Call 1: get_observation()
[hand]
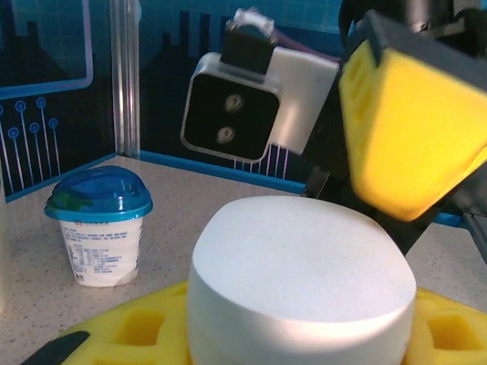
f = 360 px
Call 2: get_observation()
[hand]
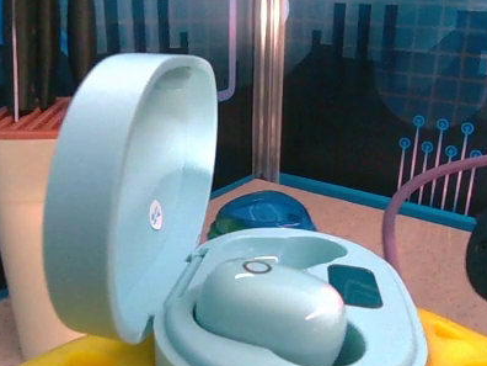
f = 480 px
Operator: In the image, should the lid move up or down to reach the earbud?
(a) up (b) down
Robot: (b)
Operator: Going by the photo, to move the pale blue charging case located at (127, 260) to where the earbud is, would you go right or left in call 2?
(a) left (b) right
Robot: (b)
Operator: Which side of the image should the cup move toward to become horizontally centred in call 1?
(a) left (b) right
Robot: (b)
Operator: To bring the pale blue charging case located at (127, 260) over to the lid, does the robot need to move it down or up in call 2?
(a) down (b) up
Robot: (b)
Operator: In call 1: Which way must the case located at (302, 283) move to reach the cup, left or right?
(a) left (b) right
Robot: (a)
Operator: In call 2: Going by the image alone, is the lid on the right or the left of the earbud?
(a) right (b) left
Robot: (b)
